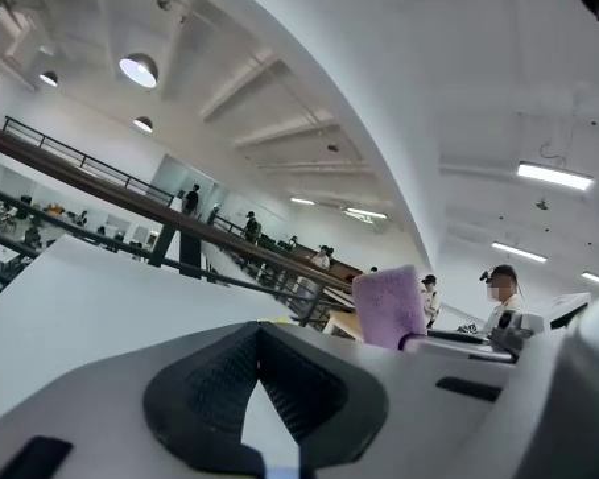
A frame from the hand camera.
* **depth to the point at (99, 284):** 0.4 metres
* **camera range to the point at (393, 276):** 0.2 metres
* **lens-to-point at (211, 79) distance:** 3.4 metres
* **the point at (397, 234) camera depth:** 5.7 metres
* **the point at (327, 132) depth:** 3.9 metres
